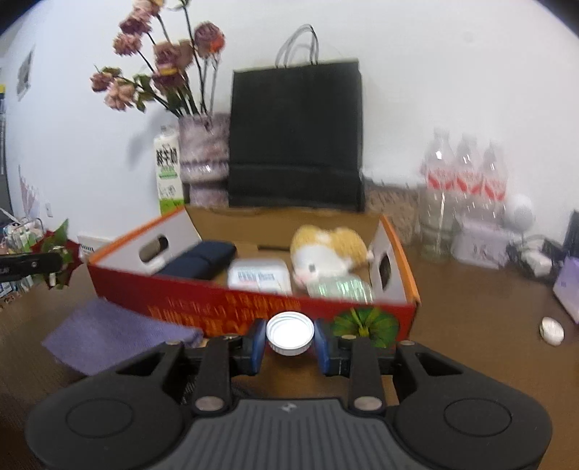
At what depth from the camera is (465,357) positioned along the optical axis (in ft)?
0.708

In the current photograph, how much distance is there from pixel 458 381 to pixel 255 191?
50.2 centimetres

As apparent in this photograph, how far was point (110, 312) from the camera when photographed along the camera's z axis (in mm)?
230

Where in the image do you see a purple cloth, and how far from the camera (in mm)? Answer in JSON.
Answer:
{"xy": [109, 336], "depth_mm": 202}

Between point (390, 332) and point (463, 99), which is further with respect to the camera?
point (463, 99)

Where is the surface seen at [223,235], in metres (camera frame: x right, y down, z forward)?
(-0.115, -0.044, 0.451)

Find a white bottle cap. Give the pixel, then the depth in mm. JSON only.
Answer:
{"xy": [290, 333], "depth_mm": 132}

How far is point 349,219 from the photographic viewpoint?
1.290ft

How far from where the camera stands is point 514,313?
0.267 meters

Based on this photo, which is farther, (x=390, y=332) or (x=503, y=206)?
(x=503, y=206)

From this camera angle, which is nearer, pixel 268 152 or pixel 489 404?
pixel 489 404

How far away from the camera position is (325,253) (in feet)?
1.023

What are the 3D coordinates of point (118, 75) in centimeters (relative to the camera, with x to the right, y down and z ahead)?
(-42.1, -45.7, 43.6)

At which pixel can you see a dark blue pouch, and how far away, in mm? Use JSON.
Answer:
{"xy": [203, 259], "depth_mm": 345}

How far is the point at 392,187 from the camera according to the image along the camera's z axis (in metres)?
0.430

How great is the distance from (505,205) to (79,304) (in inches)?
30.21

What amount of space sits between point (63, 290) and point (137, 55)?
0.754 metres

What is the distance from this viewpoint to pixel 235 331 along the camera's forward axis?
227 mm

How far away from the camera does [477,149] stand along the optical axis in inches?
16.58

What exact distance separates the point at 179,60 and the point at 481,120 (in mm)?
610

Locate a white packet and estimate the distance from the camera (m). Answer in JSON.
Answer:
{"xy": [259, 277], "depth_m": 0.269}
